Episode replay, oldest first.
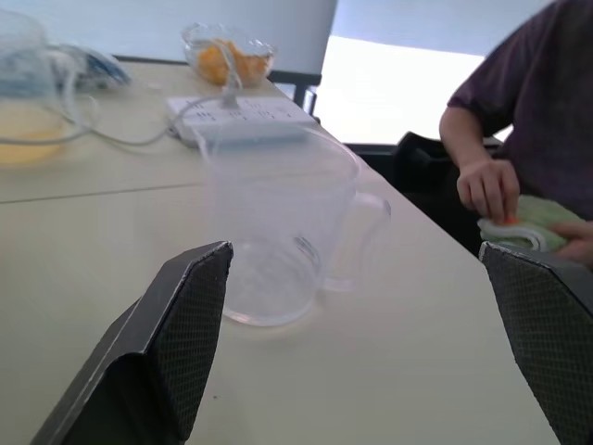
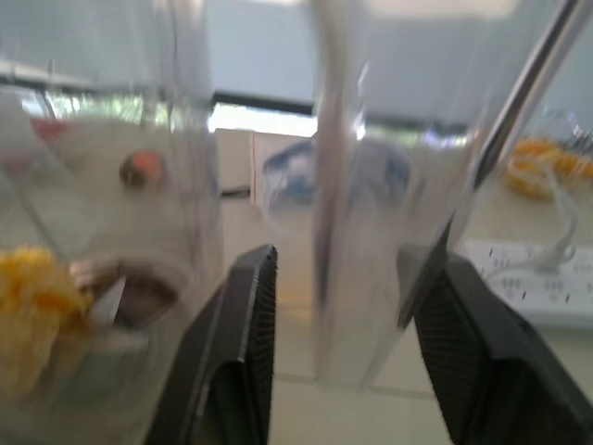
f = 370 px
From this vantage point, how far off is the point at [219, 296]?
Around 7.1 centimetres

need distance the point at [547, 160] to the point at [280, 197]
Around 35.2 centimetres

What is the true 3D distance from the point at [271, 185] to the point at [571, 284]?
Around 31.8 centimetres

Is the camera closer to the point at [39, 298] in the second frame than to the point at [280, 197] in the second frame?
Yes

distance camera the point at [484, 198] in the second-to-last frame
Around 56.7 centimetres

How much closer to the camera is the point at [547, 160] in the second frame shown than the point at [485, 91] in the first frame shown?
27.7 centimetres

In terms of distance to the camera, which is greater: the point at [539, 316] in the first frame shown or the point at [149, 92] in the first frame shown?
The point at [149, 92] in the first frame shown

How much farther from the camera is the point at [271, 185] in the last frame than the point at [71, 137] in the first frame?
7.5 centimetres

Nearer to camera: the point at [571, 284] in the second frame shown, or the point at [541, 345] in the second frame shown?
The point at [541, 345] in the second frame shown

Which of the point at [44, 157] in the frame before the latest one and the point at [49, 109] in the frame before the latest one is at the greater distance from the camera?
The point at [49, 109] in the frame before the latest one

